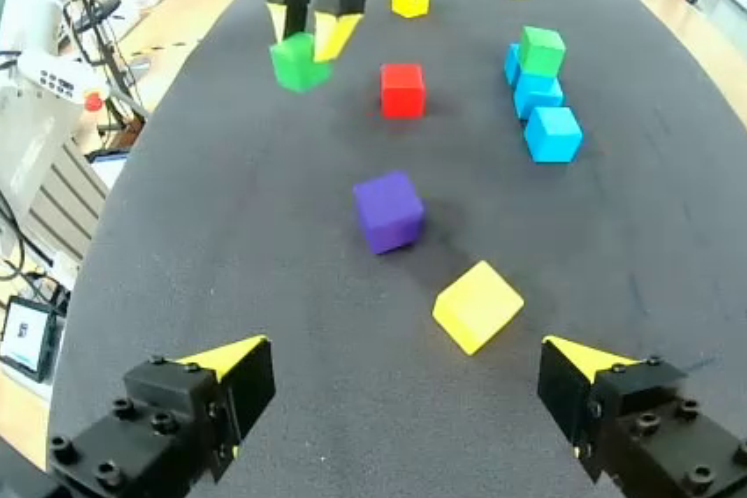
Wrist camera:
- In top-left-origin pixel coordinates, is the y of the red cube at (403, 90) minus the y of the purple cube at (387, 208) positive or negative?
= negative
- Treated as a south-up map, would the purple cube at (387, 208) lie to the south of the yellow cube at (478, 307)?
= yes
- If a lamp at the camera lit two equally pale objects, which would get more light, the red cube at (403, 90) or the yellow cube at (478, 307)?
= the yellow cube
